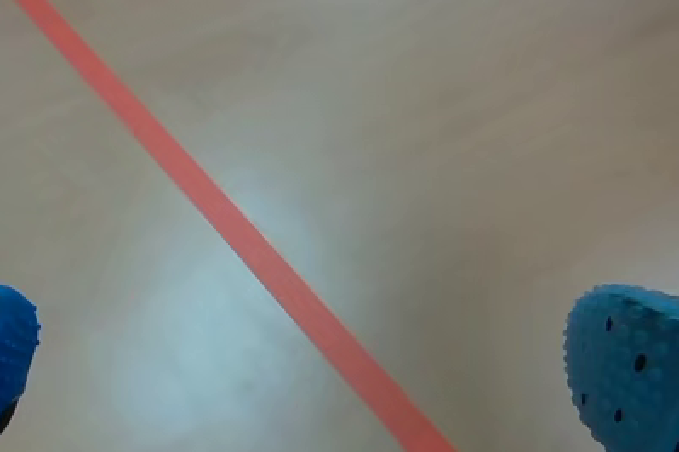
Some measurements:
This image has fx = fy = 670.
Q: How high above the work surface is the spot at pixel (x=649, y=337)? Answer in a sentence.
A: The spot at pixel (x=649, y=337) is 23.0cm above the work surface.
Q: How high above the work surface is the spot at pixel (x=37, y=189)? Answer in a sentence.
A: Relative to the work surface, the height of the spot at pixel (x=37, y=189) is 0.0cm.
